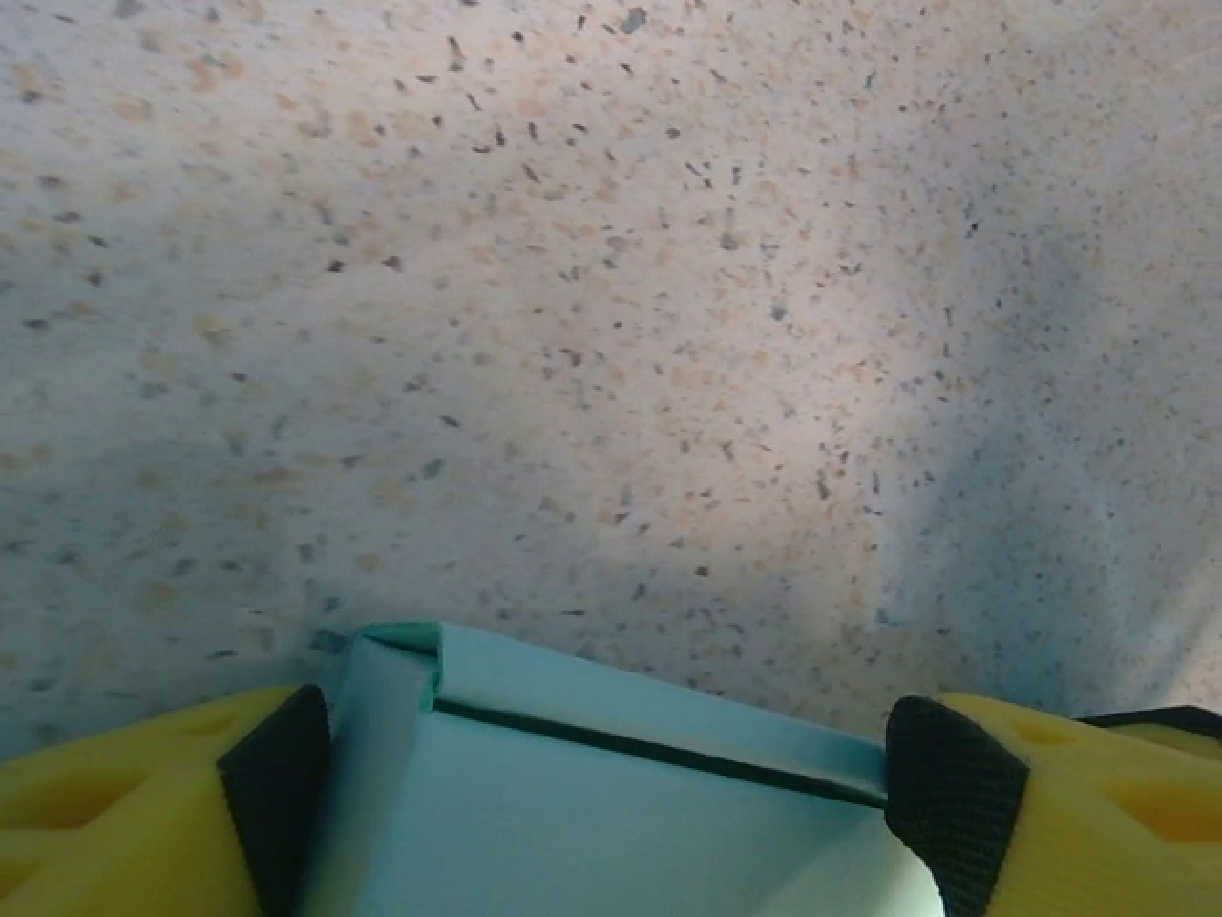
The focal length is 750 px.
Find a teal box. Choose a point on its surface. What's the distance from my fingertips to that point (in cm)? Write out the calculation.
Where the fingertips would meet: at (621, 730), depth ≈ 9.3 cm
Teal box: at (516, 778), depth ≈ 8.0 cm
Ahead = object depth - fingertip depth = 8.0 - 9.3 = -1.3 cm
Right of the fingertips ≈ -1.1 cm
Down from the fingertips ≈ 0.0 cm
Total distance = √(ahead² + right² + down²) = √((-1.3)² + (-1.1)² + 0.0²) = 1.7 cm
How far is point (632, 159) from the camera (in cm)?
13.5
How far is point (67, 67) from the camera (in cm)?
9.2
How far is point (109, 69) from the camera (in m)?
0.09
